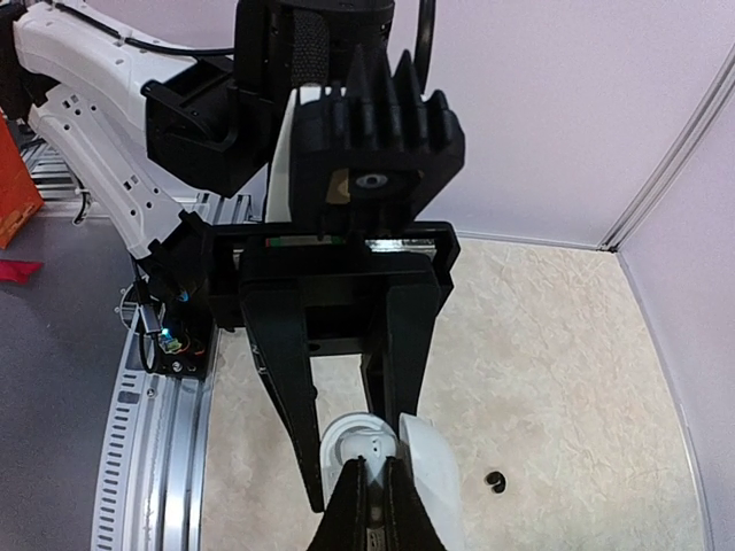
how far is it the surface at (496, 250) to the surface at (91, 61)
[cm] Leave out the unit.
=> 60
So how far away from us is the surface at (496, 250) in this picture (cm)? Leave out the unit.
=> 63
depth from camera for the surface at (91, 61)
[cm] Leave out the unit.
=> 19
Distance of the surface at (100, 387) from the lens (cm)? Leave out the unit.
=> 39
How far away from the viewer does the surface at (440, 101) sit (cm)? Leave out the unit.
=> 7
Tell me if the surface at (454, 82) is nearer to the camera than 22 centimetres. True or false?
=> False.
